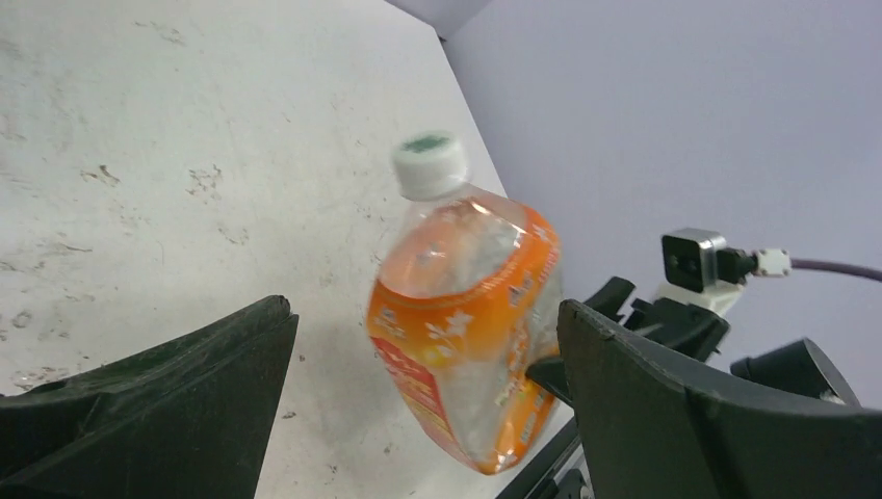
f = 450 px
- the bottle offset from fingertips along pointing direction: 0.023 m
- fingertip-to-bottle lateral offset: 0.017 m to the right
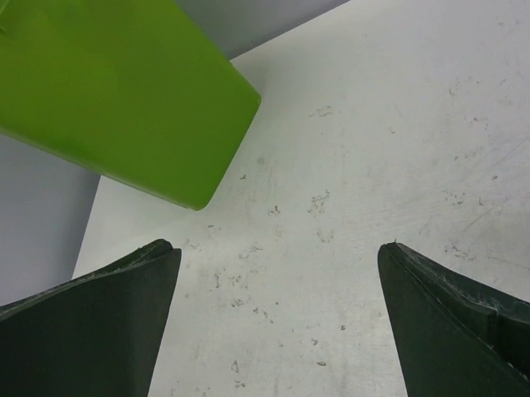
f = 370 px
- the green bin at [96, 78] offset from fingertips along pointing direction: 0.295 m
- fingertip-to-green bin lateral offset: 0.211 m to the left
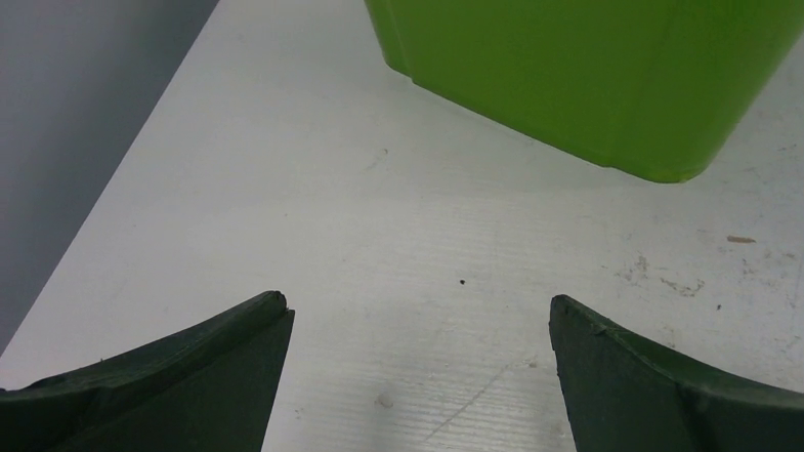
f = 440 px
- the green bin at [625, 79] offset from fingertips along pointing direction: 0.105 m
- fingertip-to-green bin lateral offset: 0.091 m to the right
